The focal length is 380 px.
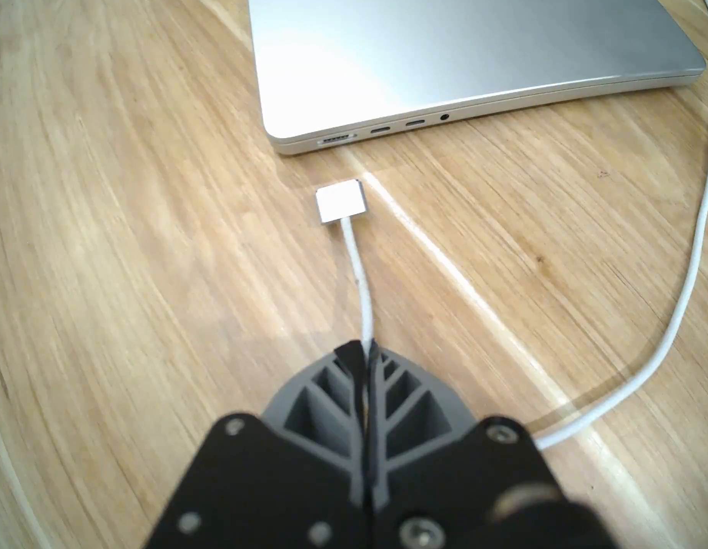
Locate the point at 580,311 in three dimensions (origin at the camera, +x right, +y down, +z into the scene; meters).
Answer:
(0.084, 0.014, 0.132)

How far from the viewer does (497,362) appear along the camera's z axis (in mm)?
130

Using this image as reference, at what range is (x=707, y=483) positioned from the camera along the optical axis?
0.358 feet

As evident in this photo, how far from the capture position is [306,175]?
0.514 ft

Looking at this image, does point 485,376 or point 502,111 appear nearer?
point 485,376

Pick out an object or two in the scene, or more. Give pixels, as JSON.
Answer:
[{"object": "white charging cable", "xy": [361, 289]}]

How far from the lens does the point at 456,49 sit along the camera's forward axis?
5.96 inches

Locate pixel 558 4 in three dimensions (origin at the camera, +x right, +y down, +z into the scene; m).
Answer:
(0.101, -0.134, 0.157)

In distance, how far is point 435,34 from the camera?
154 mm

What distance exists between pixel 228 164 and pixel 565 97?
6.06 inches

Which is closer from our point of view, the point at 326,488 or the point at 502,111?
the point at 326,488

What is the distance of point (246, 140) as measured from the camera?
164 mm

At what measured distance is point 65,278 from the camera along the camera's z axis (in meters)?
0.15

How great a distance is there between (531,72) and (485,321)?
108 millimetres

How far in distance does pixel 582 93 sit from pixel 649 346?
0.367 feet

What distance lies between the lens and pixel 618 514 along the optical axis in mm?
111

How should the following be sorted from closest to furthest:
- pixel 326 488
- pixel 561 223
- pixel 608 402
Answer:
pixel 326 488 < pixel 608 402 < pixel 561 223

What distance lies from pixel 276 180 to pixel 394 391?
4.07 inches
